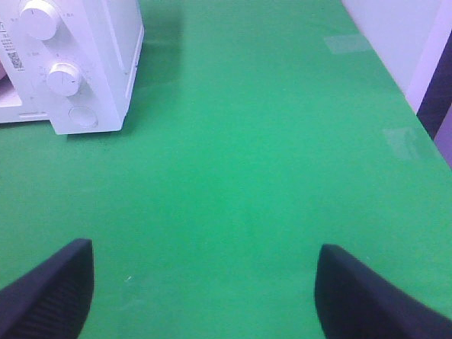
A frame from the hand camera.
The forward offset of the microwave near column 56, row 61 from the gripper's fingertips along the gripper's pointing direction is 36.8 cm.
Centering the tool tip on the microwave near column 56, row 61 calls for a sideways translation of 17.0 cm to the left.
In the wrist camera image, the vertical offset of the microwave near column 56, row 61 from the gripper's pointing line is 2.9 cm up.
